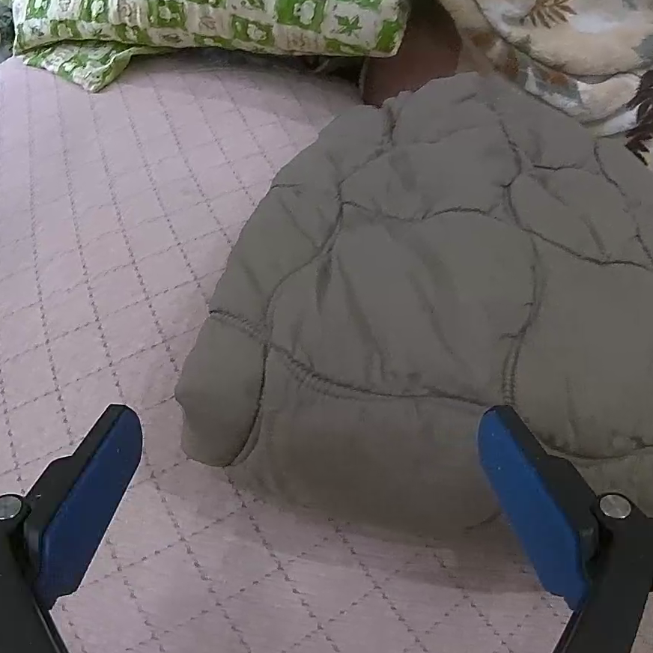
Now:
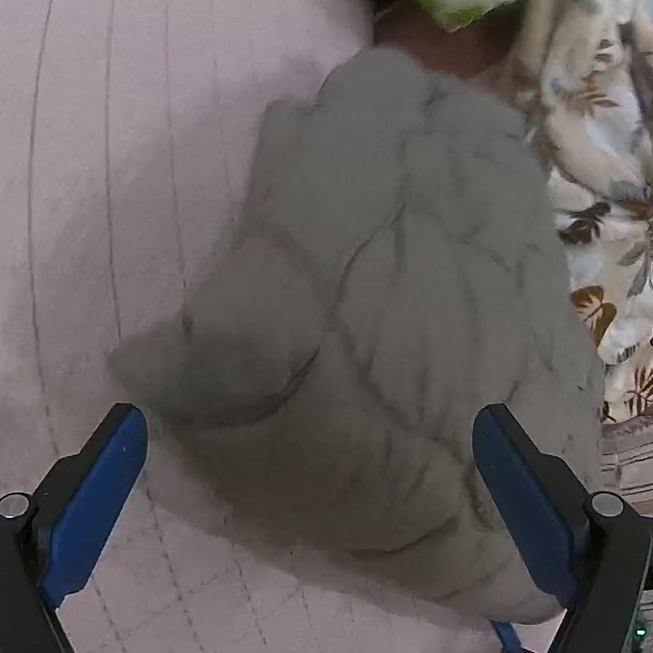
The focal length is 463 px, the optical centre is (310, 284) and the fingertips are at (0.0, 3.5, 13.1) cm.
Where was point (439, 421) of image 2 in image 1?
[415, 379]
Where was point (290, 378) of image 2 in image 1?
[256, 401]
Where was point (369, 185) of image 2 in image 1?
[293, 239]
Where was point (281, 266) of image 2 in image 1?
[223, 330]
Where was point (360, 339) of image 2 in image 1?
[296, 348]
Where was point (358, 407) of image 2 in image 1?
[314, 398]
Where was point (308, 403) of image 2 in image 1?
[277, 411]
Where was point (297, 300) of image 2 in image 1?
[232, 348]
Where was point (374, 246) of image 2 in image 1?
[299, 279]
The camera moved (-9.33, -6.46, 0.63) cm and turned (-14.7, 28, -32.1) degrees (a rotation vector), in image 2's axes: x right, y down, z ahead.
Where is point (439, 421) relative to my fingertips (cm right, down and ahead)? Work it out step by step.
In image 1: (415, 379)
Lens distortion: small
Corrected for the turn = (415, 379) rotated by (14.7, -28, 32.1) degrees = (161, 241)
Shift in x = 161 - 439 = -278 px
Pixels from centre = 161 - 310 = -149 px
Depth = (focal length * move right - pixels from centre * move ahead) / shift = (463 * (-9.33) - (-149) * 0.63) / (-278) = (-4319.79 - (-93.87)) / (-278) = -4225.92 / (-278) = 15.2 cm
Right of the camera: about 4.5 cm
Down from the camera: about 4.8 cm
Offset = (right, down, depth) - fingertips = (4.5, 4.8, 15.2) - (0.0, 3.5, 13.1) = (4.5, 1.3, 2.1) cm
Between the fingers? no
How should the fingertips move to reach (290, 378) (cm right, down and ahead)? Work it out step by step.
In image 1: (256, 401)
Lens distortion: small
Corrected for the turn = (256, 401) rotated by (14.7, -28, 32.1) degrees = (-28, 168)
Shift in x = -28 - 290 = -318 px
Pixels from centre = -28 - 310 = -338 px
Depth = (focal length * move right - pixels from centre * move ahead) / shift = (463 * (-9.33) - (-338) * 0.63) / (-318) = (-4319.79 - (-212.94)) / (-318) = -4106.85 / (-318) = 12.9 cm
Right of the camera = (x - centre x) * depth / focal length = (290 - 310) * 12.9 / 463 = -0.6 cm
Down from the camera = (y - centre y) * depth / focal length = (378 - 284) * 12.9 / 463 = 2.6 cm
Offset = (right, down, depth) - fingertips = (-0.6, 2.6, 12.9) - (0.0, 3.5, 13.1) = (-0.6, -0.9, -0.2) cm
Between the fingers? yes
